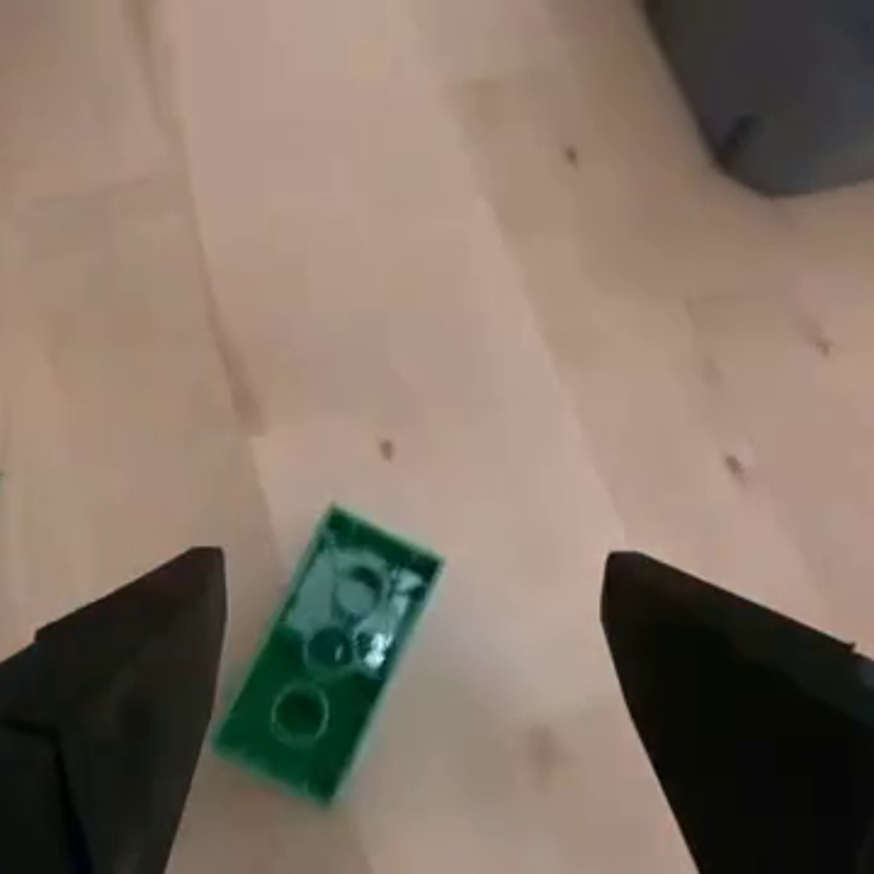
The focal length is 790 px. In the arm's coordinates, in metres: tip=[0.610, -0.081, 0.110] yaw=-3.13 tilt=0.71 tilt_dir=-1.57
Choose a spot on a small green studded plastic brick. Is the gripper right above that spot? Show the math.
Small green studded plastic brick: at (328, 649)
Spot straight below the gripper: (394, 639)
Error right in the picture: about -0.016 m
Error up in the picture: about -0.003 m
Picture right, in the arm's axes = (cos(yaw), sin(yaw)) = (cos(-3.13), sin(-3.13)) = (-1.000, -0.012)
Picture up, in the arm's axes = (-sin(yaw), cos(yaw)) = (0.012, -1.000)
Move = error right * picture right + error up * picture up = -0.016 * (-1.000, -0.012) + (-0.003) * (0.012, -1.000) = (0.016, 0.003) m
Goal = tip + move = (0.610, -0.081) + (0.016, 0.003) = (0.626, -0.078) m
Distance to move = sqrt(0.016^2 + 0.003^2) = 0.016 m
Lined up (within 0.02 m)? 0.016 < 0.02, so yes
